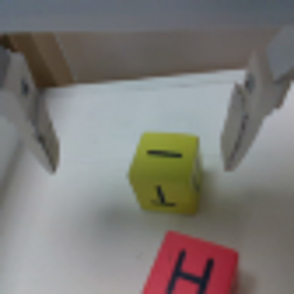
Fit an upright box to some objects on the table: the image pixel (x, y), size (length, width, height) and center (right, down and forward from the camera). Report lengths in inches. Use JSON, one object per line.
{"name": "yellow letter cube", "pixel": [166, 173], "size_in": [1.3, 1.2, 1.5], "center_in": [0.5, 0.7, 8.3]}

